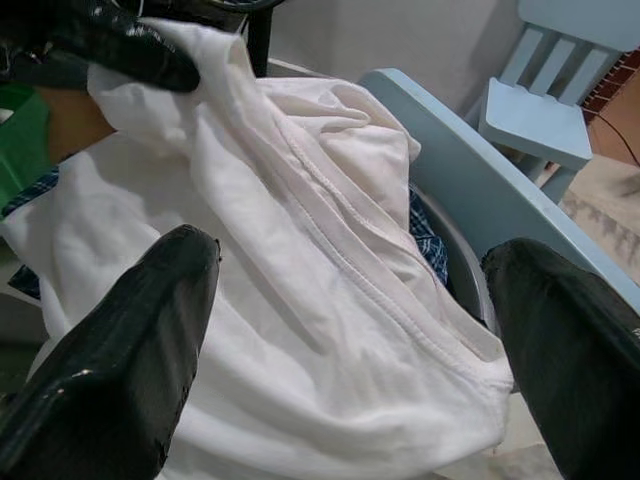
- Along the camera's viewing axis, how much farther is pixel x=540, y=130 than pixel x=67, y=217?
- 79.4 cm.
- In terms of distance to the camera, which is greater: pixel x=353, y=199 or pixel x=469, y=205?
- Pixel x=469, y=205.
- Is pixel x=540, y=18 or pixel x=179, y=111 the nearer one?
- Pixel x=179, y=111.
- How far away does pixel x=551, y=228 sit from the point where this was shot?
- 32.6 cm.
